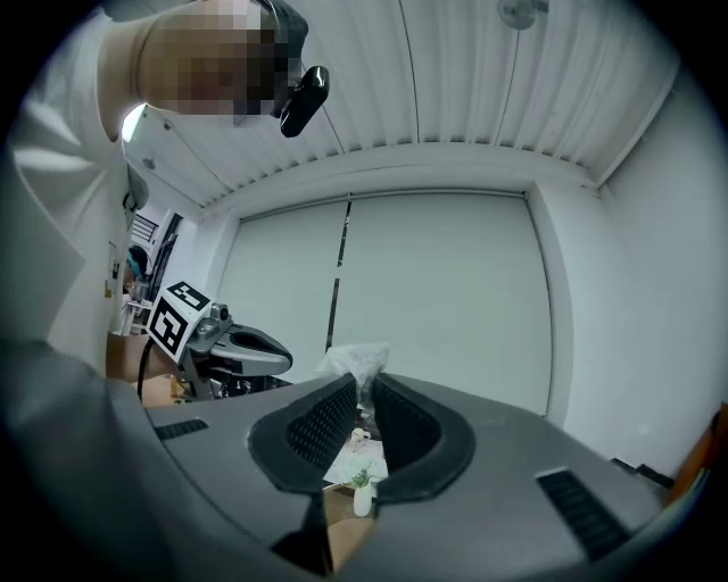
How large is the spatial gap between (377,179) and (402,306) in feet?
3.889

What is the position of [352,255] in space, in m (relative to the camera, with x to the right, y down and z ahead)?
(-0.130, -0.290, 1.475)

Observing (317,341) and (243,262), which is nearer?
(317,341)

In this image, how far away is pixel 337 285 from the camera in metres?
1.430

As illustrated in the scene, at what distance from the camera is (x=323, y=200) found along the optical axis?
5.600ft

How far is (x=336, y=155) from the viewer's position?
1.492 metres

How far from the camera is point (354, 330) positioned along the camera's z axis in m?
1.297

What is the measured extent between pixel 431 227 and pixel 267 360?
4.907 feet

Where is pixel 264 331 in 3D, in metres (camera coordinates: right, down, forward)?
(-0.987, 0.414, 1.487)

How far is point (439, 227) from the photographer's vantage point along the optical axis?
1.360 metres

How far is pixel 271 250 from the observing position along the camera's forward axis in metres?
1.726

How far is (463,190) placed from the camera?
4.518 feet

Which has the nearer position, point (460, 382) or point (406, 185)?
point (460, 382)

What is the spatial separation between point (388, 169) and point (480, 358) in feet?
5.685

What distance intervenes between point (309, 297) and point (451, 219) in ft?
4.629

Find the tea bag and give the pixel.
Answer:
[355,365]

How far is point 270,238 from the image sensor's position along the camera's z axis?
1784mm

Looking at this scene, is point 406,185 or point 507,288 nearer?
point 507,288
